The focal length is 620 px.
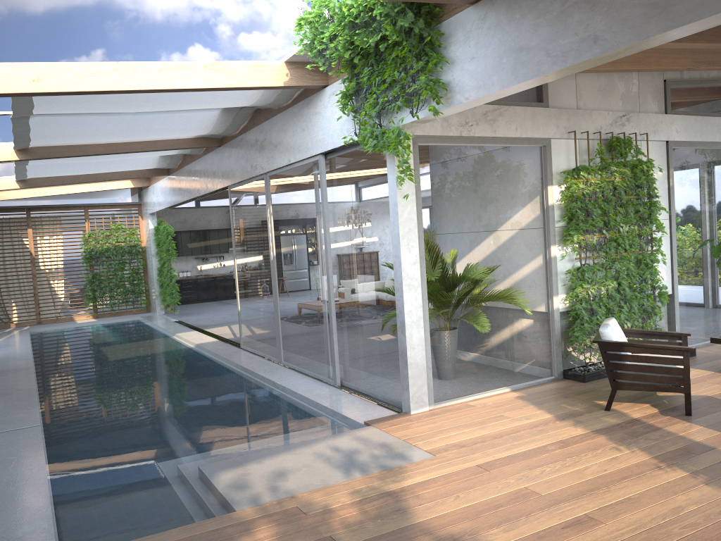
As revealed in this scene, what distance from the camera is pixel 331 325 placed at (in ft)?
24.2

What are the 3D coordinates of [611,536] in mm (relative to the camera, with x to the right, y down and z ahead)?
(1373, 1454, 3415)

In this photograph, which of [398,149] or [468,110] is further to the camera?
[468,110]

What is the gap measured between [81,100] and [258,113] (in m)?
2.81

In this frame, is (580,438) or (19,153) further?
(19,153)

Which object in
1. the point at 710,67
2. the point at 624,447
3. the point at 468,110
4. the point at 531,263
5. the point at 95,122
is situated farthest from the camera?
the point at 95,122

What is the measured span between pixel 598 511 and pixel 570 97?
4.75 m

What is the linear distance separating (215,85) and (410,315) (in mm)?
3029

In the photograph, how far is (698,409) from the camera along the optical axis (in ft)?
18.1

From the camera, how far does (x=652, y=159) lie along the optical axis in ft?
24.3

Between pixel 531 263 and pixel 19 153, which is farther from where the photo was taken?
pixel 19 153

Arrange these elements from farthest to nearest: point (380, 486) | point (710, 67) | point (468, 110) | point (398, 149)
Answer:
point (710, 67)
point (468, 110)
point (398, 149)
point (380, 486)

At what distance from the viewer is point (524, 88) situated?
449 cm

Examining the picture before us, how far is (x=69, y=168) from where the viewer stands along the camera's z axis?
1216 cm

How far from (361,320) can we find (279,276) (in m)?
2.23

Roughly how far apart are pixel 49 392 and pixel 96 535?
5.00m

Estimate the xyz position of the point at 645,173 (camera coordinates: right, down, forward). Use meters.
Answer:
(3.35, -1.14, 7.35)

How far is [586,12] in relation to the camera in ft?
12.4

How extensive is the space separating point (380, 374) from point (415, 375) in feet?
2.32

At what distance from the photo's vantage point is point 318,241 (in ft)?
24.6

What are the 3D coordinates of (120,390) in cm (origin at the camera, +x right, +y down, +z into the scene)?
(-317, 158, 824)

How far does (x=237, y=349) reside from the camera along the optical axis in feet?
34.3

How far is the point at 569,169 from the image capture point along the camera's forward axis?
6.97 meters
